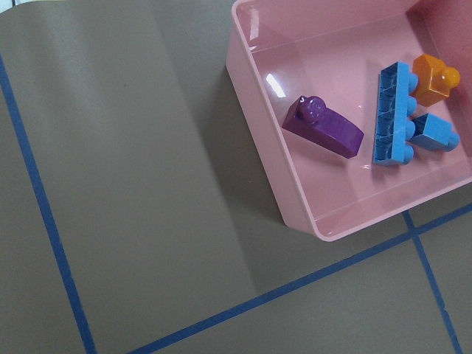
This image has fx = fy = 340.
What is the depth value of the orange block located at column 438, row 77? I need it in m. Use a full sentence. From the lens, the orange block located at column 438, row 77 is about 0.421 meters away.
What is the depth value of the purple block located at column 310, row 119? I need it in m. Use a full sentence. From the lens, the purple block located at column 310, row 119 is about 0.383 meters away.
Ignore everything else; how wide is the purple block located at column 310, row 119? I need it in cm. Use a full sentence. To grasp the purple block located at column 310, row 119, the gripper must open about 4.3 centimeters.
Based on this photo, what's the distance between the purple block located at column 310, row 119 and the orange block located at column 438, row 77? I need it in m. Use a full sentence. The orange block located at column 438, row 77 lies at a distance from the purple block located at column 310, row 119 of about 0.180 meters.
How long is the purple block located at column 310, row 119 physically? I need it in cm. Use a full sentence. Lengthwise, the purple block located at column 310, row 119 comes in at around 9.6 centimeters.
